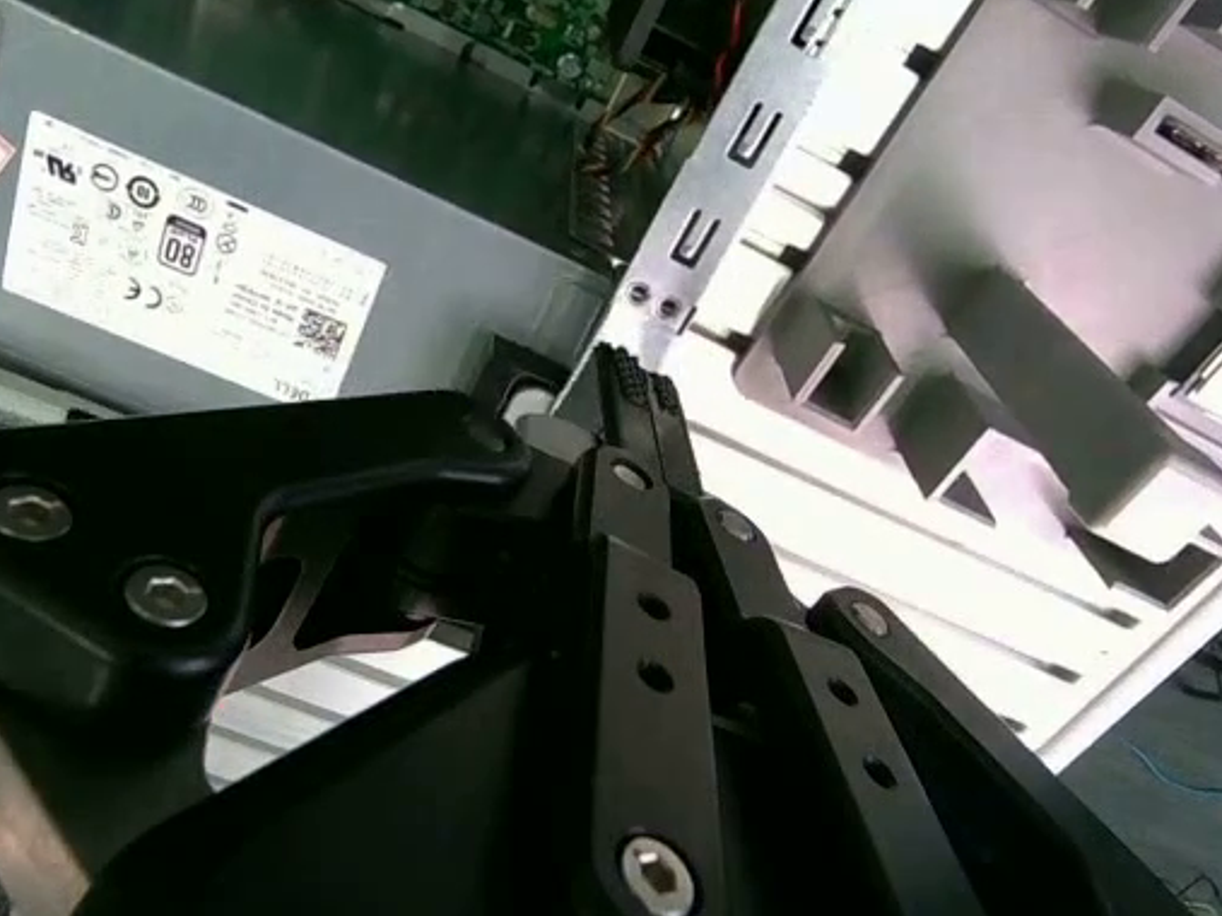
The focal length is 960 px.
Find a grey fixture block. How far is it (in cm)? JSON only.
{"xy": [1143, 488], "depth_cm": 24.2}
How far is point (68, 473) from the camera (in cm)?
8.1
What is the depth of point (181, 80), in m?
0.189
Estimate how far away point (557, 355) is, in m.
0.215
